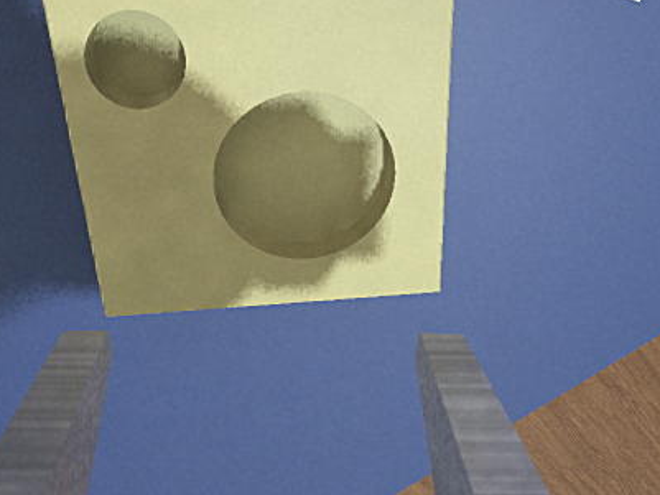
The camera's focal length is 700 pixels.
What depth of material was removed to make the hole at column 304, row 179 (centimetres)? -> 0.7 cm.
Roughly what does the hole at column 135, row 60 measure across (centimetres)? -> 1.9 cm.
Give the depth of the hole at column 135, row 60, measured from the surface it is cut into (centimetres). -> 0.9 cm.
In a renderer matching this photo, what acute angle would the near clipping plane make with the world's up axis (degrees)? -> 60°.
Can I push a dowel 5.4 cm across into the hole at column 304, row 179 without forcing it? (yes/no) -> No.
